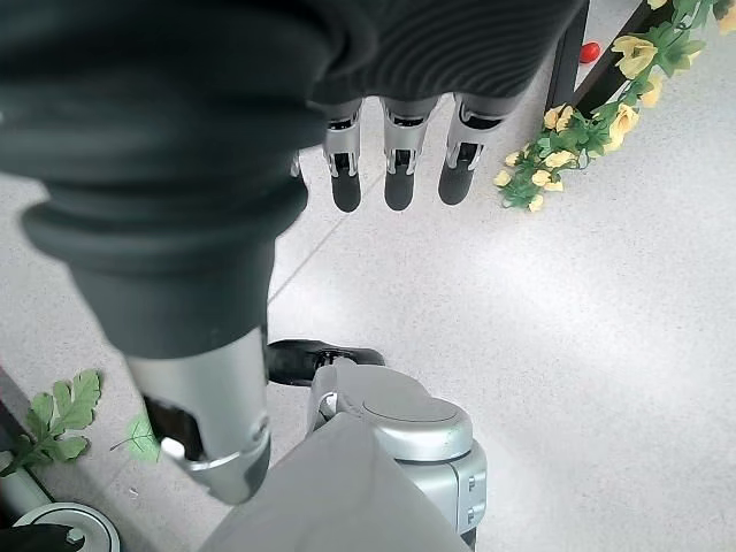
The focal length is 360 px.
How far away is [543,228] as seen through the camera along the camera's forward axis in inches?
22.20

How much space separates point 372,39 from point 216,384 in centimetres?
6.9

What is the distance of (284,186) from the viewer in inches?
2.43

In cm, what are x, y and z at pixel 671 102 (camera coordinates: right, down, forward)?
(49.6, -29.5, 55.8)

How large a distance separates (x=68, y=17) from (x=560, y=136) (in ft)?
1.831

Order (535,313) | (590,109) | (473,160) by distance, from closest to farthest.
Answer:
(473,160)
(590,109)
(535,313)

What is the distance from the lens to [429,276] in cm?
57.6

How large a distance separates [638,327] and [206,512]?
0.696 metres

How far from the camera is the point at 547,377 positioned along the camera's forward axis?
538 mm

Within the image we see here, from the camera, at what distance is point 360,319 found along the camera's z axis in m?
0.578

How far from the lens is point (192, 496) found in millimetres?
553

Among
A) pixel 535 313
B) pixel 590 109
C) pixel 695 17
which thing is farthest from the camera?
pixel 535 313

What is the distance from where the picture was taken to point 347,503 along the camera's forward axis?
137mm

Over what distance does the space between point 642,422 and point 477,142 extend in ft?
1.885

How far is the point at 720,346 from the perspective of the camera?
20.31 inches

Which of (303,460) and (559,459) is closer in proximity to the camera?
(303,460)

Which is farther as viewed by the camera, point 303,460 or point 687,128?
point 687,128

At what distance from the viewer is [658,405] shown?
0.519 m

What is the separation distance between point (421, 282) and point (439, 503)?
0.411 meters

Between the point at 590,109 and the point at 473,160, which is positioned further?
the point at 590,109

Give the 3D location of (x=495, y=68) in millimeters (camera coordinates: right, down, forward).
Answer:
(34, -52, 85)

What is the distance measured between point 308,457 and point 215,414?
0.358 feet

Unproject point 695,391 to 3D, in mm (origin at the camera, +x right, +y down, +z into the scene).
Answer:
(490, 140, 515)
